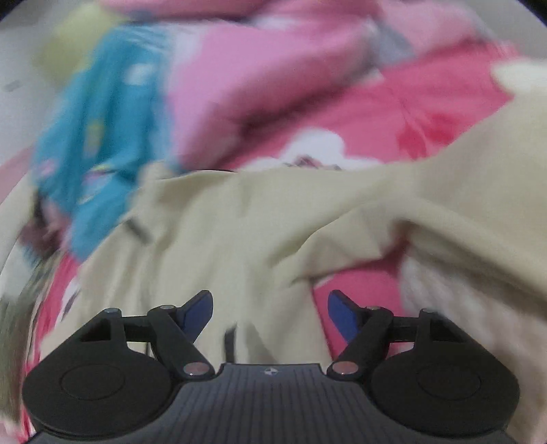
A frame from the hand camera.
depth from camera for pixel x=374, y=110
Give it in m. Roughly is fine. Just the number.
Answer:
0.34
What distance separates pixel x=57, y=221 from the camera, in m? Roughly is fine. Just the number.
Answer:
0.67
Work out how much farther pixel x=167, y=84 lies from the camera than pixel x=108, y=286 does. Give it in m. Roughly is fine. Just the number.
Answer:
0.06
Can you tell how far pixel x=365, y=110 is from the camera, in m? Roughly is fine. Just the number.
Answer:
0.35
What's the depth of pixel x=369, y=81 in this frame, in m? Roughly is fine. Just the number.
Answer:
0.39
